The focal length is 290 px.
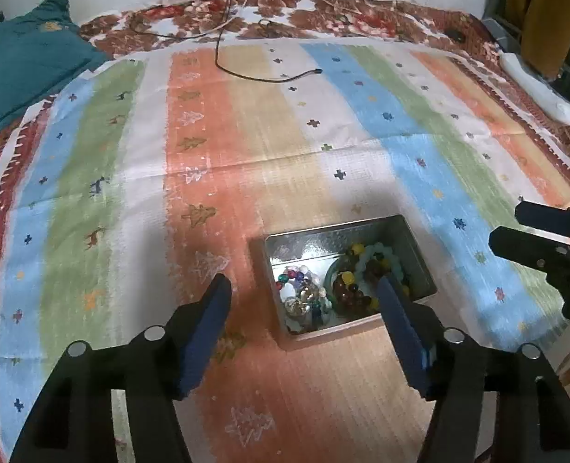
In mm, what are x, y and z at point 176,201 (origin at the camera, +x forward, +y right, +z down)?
(327, -132, -35)

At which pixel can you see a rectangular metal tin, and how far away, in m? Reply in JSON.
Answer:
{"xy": [420, 260], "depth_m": 0.247}

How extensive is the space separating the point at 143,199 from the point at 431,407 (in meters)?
0.40

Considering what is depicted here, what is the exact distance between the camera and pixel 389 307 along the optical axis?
0.334ft

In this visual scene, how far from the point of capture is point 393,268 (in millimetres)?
283

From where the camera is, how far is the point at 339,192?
1.171ft

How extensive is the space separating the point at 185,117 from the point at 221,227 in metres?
0.22

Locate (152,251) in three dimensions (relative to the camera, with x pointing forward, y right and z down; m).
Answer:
(0.290, -0.145, 0.024)

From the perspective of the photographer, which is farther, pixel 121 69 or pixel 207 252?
pixel 121 69

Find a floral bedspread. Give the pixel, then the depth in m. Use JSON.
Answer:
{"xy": [345, 10], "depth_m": 0.712}

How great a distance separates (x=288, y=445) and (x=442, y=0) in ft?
4.84

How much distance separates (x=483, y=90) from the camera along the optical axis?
0.60 meters

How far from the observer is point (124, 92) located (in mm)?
447

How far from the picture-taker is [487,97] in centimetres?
58.5

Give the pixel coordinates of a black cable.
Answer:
(280,81)

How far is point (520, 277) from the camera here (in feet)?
0.97

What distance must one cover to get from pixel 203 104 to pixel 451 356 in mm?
484

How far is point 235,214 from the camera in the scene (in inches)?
12.83

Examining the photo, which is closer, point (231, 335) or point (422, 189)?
point (231, 335)

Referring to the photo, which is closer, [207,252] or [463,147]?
[207,252]

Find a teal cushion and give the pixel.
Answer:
(26, 57)

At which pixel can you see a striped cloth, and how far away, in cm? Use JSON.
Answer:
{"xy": [253, 145], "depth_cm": 39.2}

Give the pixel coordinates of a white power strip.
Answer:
(540, 87)
